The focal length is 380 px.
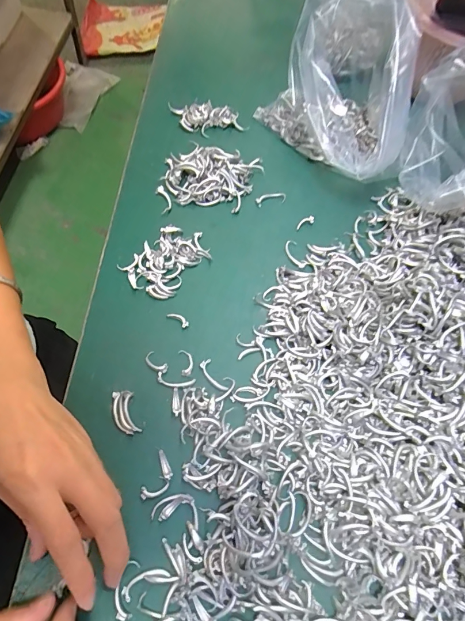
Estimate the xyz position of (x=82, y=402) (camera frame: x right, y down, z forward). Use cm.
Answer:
(-11.6, 7.0, 27.8)

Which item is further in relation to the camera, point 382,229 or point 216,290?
point 382,229

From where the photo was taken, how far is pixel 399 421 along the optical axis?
0.287m

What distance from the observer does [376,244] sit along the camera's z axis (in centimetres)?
39.0

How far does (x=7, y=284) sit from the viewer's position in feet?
0.951

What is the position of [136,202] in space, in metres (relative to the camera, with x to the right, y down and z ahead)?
(-0.097, -0.108, 0.374)

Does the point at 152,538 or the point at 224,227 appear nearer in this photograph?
the point at 152,538

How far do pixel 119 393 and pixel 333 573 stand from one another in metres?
0.188

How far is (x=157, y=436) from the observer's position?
27.4cm

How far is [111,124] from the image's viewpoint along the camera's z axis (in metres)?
1.457

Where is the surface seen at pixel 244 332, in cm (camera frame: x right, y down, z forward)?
(0.8, 1.9, 32.4)

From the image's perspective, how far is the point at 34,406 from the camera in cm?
22.6

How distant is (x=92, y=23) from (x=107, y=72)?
15.31 inches

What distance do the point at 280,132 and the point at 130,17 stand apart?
182.4cm

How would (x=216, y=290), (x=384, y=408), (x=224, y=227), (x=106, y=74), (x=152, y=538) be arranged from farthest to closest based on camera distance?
(x=106, y=74), (x=224, y=227), (x=216, y=290), (x=384, y=408), (x=152, y=538)

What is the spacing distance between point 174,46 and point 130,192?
0.373m

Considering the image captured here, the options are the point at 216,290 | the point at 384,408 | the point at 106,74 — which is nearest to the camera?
the point at 384,408

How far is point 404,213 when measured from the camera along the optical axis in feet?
1.330

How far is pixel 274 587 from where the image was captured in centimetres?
23.7

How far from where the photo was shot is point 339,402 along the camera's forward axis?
0.300 meters

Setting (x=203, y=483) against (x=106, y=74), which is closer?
(x=203, y=483)

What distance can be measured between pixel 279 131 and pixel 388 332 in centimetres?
27.0

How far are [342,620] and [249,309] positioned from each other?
22.0cm
